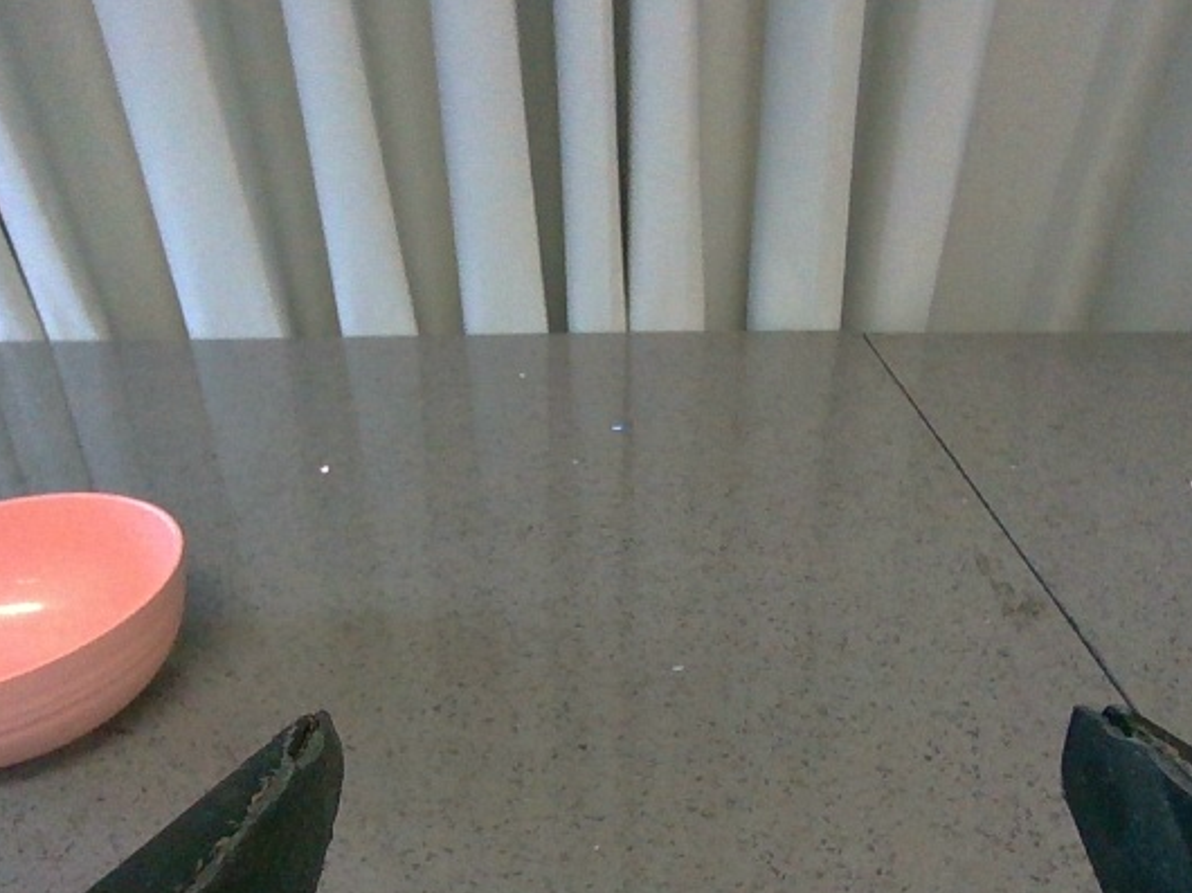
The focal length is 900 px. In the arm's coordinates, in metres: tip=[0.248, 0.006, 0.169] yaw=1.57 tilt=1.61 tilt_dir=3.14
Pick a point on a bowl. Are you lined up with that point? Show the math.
Bowl: at (19, 621)
Going straight down, the gripper lands: below the image
Offset right in the image ~ -0.261 m
Offset up in the image ~ 0.239 m
Image right, in the arm's axes = (cos(yaw), sin(yaw)) = (cos(1.57), sin(1.57)) = (0.001, 1.000)
Image up, in the arm's axes = (-sin(yaw), cos(yaw)) = (-1.000, 0.001)
Move = offset right * image right + offset up * image up = -0.261 * (0.001, 1.000) + 0.239 * (-1.000, 0.001) = (-0.239, -0.261) m
New position = tip + move = (0.248, 0.006) + (-0.239, -0.261) = (0.009, -0.255) m
Length of the move = sqrt((-0.239)**2 + (-0.261)**2) = 0.354 m
Lined up (within 0.02 m)? 0.354 >= 0.02, so no
